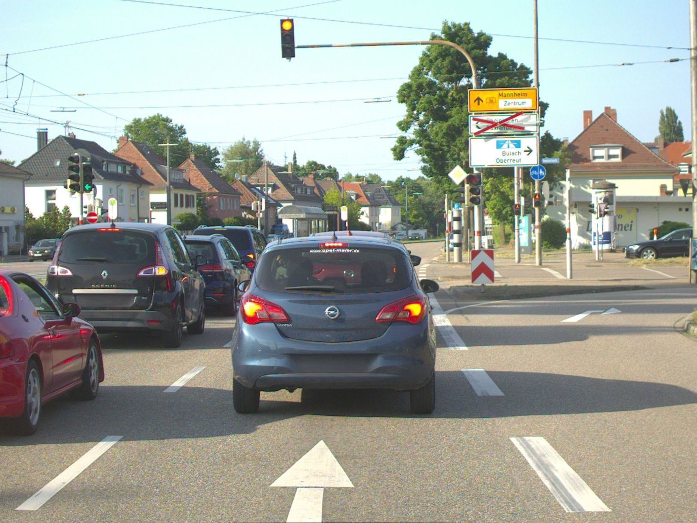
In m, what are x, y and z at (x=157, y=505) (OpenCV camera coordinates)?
(-1.07, 1.36, 8.35)

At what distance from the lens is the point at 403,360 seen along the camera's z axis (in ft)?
39.0

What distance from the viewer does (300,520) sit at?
8.00 m

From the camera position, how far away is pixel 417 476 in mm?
9387

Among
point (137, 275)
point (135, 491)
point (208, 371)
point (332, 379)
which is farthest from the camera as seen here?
point (137, 275)

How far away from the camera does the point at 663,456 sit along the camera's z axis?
10.4m

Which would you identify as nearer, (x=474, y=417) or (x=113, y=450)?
(x=113, y=450)

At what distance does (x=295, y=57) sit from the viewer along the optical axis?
1696 inches

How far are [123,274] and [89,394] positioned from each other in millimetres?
5927

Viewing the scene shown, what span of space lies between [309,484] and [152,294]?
33.6 feet

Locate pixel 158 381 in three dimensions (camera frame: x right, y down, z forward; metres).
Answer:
(-1.94, 1.21, 15.22)

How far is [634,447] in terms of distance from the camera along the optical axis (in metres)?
10.7

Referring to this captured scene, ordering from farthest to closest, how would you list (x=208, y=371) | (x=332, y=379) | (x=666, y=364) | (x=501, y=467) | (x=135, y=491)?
(x=666, y=364), (x=208, y=371), (x=332, y=379), (x=501, y=467), (x=135, y=491)

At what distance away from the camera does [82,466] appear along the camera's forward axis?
9.64 meters

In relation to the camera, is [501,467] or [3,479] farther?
[501,467]

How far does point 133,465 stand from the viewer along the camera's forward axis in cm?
974

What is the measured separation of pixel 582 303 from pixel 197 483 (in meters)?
23.1

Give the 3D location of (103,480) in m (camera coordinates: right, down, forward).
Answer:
(-1.50, 1.33, 9.12)

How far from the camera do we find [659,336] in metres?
22.1

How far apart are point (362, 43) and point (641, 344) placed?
24156 mm

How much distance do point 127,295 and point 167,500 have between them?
1043 centimetres

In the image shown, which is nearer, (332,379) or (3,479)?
(3,479)

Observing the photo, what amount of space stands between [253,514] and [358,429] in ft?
11.3
